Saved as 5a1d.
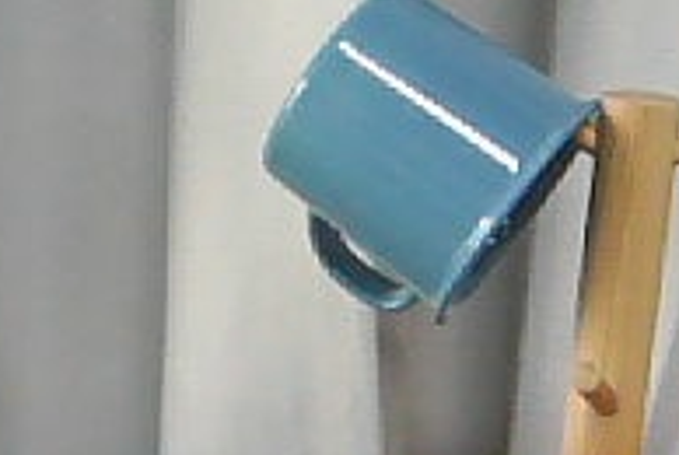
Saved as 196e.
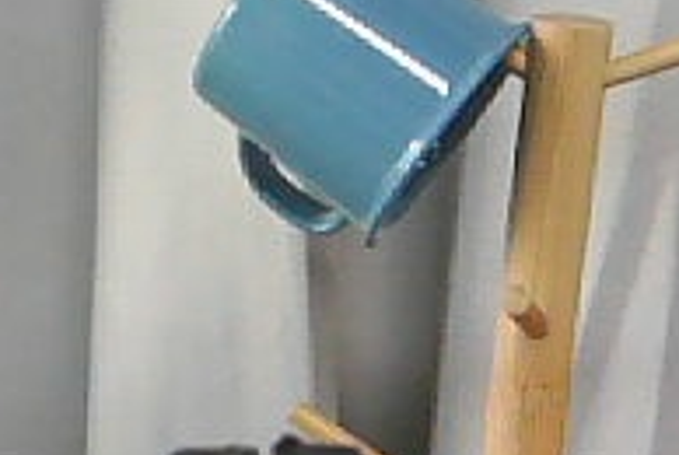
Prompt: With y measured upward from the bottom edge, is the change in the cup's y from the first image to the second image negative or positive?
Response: positive

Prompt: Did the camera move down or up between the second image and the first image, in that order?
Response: up

